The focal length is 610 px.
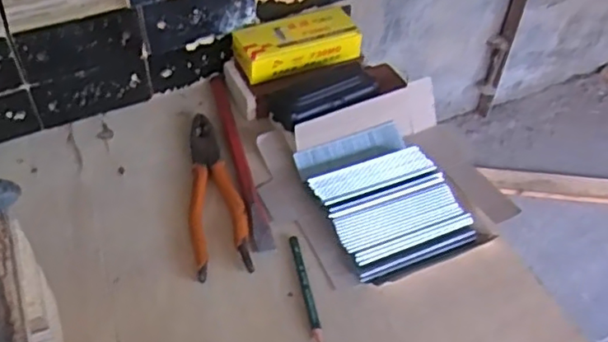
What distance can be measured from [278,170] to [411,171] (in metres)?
0.126

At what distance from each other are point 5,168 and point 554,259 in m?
1.047

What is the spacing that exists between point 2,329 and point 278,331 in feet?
0.701

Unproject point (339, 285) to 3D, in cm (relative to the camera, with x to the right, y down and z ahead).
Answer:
(2.8, 9.4, 50.0)

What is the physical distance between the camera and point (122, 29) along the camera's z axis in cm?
59.1

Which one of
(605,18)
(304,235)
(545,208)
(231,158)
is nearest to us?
(304,235)

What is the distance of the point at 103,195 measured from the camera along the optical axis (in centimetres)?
57.1

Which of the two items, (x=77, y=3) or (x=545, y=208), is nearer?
(x=77, y=3)

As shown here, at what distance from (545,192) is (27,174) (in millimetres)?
1105

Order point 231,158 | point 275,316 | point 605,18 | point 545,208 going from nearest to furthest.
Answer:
point 275,316
point 231,158
point 545,208
point 605,18

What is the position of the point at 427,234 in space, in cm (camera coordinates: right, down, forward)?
(10.5, 5.4, 52.5)

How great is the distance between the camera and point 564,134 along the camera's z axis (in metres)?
1.514

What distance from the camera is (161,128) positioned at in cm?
62.7

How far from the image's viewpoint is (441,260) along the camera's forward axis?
519mm

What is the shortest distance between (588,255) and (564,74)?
549mm

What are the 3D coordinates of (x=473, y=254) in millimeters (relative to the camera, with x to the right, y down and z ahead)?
(143, 70, 523)

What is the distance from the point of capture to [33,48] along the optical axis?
56.0cm

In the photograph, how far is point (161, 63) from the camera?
0.641 metres

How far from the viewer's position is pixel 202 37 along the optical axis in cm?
64.1

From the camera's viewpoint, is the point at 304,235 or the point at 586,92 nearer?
the point at 304,235

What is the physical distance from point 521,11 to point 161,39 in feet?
3.076

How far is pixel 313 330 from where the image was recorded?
47.1cm

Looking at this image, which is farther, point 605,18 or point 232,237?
point 605,18
